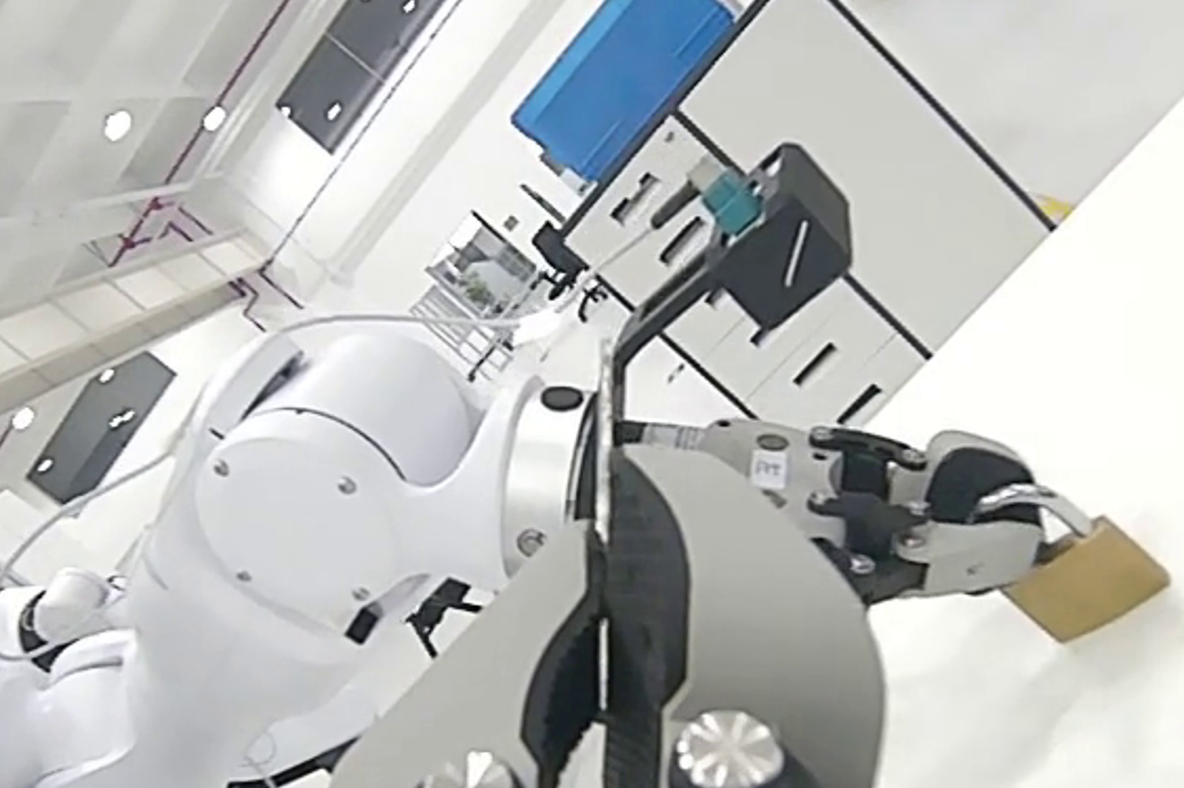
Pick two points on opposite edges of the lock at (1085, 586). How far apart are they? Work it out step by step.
Physical size ~ 4.3 cm
Opposite edges: (1033, 621), (1142, 549)
Size in pixels = sqrt((1142 - 1033)**2 + (621 - 549)**2) = 131 px
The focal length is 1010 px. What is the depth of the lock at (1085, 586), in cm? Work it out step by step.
Distance = focal length * physical size / size in pixels = 1010 * 4.3 / 131 = 33.2 cm
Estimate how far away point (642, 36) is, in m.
2.34
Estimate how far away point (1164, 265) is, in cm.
45.5
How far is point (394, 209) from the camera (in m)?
6.07
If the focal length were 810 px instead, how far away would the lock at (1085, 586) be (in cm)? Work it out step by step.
Distance = focal length * physical size / size in pixels = 810 * 4.3 / 131 = 26.6 cm
